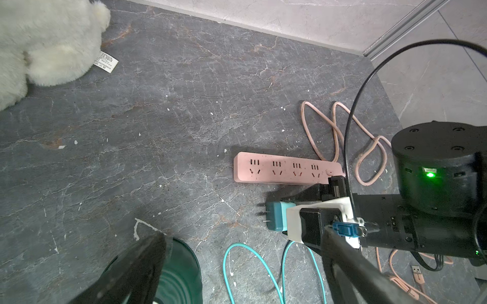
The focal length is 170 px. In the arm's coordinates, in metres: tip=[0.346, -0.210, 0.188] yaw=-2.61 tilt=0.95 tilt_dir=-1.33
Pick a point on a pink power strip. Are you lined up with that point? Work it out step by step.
Pink power strip: at (257, 168)
Spot straight below the gripper: (197, 233)
Gap right in the image ≈ 0.082 m
Gap up in the image ≈ 0.090 m
Image right, in the arm's axes = (cos(yaw), sin(yaw)) = (cos(-2.61), sin(-2.61)) = (-0.862, -0.507)
Image up, in the arm's axes = (-sin(yaw), cos(yaw)) = (0.507, -0.862)
Move = gap right × image right + gap up × image up = 0.082 × (-0.862, -0.507) + 0.090 × (0.507, -0.862) = (-0.025, -0.119) m
Goal = tip + move = (0.346, -0.210) + (-0.025, -0.119) = (0.321, -0.329) m
Distance to move = √((-0.025)² + (-0.119)²) = 0.122 m
Lined up (within 0.02 m)? 0.122 ≥ 0.02, so no
